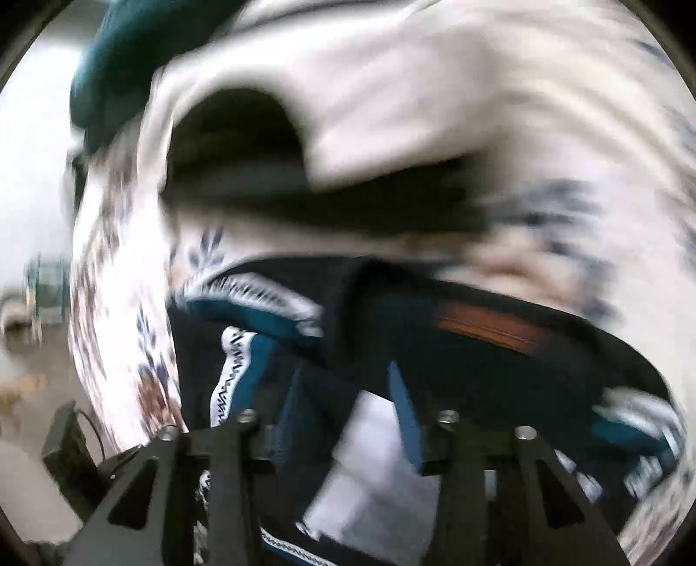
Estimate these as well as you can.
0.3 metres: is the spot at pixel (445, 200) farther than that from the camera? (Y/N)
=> N
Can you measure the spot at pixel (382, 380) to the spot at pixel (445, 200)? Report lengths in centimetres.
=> 12.7 centimetres
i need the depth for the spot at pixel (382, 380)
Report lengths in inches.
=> 6.8 inches
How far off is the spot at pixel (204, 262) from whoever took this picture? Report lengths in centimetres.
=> 23.7 centimetres
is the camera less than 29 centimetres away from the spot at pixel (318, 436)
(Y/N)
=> Y
